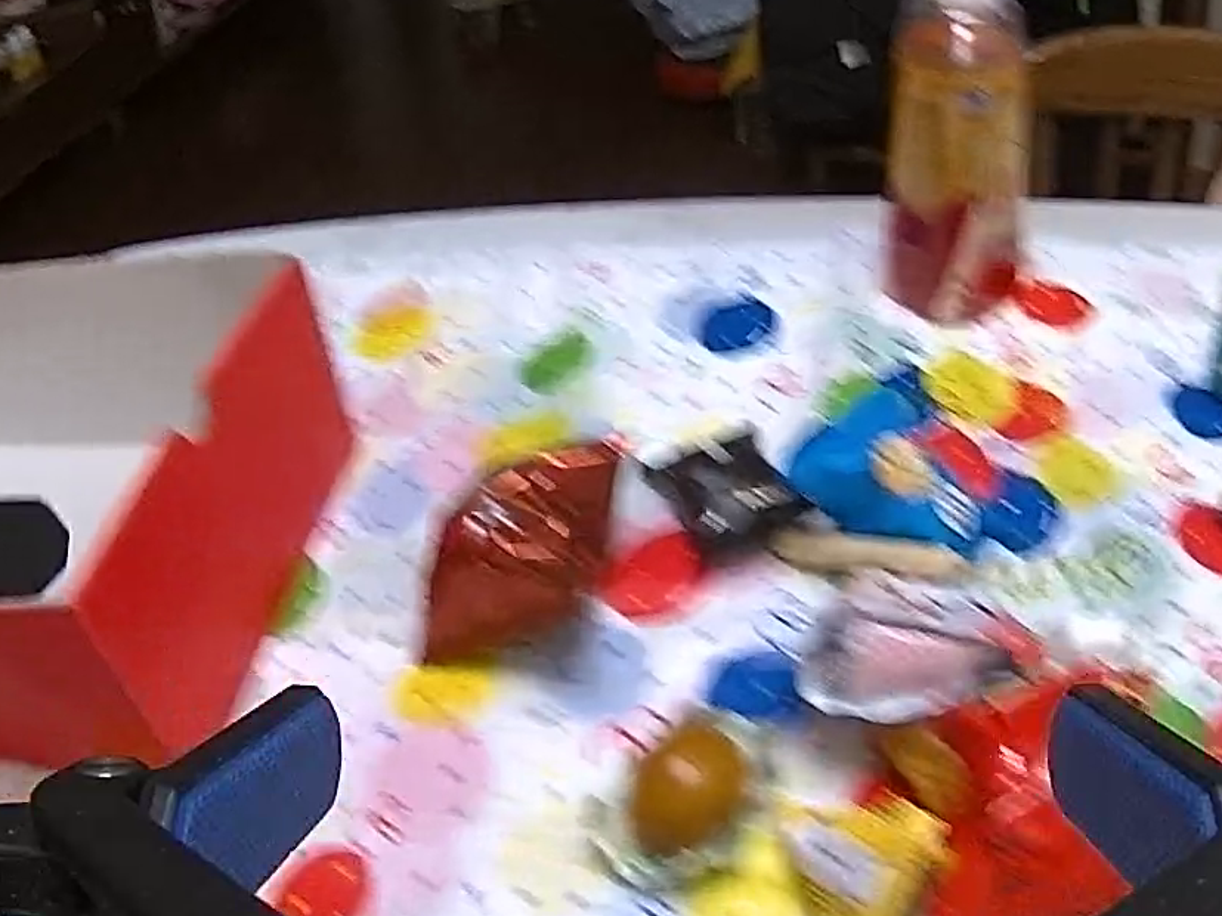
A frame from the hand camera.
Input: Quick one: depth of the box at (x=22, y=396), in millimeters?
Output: 527 mm
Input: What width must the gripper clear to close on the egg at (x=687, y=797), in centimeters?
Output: 4.6 cm
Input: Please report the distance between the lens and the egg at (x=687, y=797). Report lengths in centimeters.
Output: 33.3 cm
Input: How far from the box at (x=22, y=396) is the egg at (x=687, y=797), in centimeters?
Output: 43.4 cm
